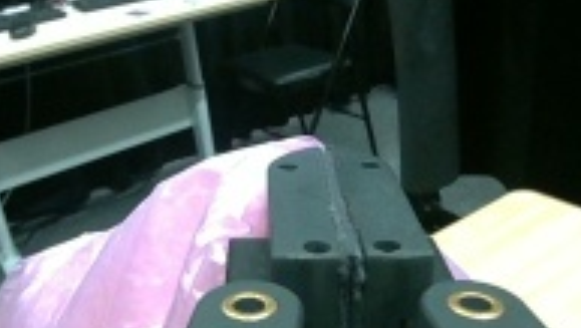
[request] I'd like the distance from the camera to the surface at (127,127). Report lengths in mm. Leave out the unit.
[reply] 2239
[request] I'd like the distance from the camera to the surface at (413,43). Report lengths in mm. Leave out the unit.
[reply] 1709
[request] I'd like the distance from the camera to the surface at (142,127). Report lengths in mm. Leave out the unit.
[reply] 2276
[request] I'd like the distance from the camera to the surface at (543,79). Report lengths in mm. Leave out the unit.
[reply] 1553
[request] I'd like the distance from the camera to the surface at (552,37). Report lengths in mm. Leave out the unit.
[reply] 1502
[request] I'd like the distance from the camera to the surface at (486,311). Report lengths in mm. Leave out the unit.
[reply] 75
